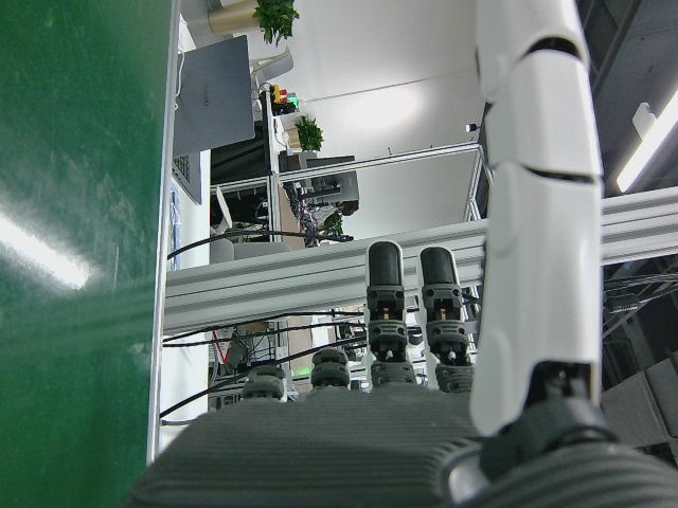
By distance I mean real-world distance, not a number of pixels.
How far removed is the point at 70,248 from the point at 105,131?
0.306 ft

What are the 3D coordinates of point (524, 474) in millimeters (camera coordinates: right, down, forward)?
(26, 30, 68)

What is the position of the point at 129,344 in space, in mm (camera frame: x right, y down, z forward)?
(-129, 53, 300)

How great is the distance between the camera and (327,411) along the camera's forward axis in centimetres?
9.8

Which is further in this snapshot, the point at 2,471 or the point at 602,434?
the point at 2,471

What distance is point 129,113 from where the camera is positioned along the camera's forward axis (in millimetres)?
347

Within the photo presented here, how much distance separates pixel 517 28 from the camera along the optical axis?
0.090 meters

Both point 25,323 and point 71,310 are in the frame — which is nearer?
point 25,323

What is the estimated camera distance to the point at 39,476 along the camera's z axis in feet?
0.662

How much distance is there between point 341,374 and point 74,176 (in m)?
0.175

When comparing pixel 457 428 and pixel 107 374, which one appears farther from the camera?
pixel 107 374

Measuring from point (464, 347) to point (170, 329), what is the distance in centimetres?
35.6

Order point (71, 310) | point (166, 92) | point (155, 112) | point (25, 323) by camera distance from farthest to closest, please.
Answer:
point (166, 92)
point (155, 112)
point (71, 310)
point (25, 323)

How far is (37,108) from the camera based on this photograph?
0.234 metres

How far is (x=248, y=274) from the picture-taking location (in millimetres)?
493

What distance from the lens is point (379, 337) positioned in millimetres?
225

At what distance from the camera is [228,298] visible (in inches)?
19.21

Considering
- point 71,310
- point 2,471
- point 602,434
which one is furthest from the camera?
point 71,310

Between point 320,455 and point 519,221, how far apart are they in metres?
0.052

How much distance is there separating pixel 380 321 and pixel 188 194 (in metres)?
1.097

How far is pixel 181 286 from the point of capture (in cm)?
49.8

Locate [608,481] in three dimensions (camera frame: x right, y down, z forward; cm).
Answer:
(3.5, 2.9, 6.4)
